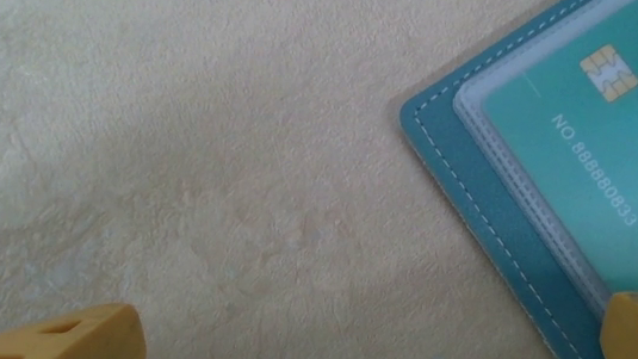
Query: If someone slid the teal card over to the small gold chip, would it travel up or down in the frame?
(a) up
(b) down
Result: a
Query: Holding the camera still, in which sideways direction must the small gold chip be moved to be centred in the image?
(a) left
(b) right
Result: a
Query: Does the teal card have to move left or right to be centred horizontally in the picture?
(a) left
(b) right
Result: a
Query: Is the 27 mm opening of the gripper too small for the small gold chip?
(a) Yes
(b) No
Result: b
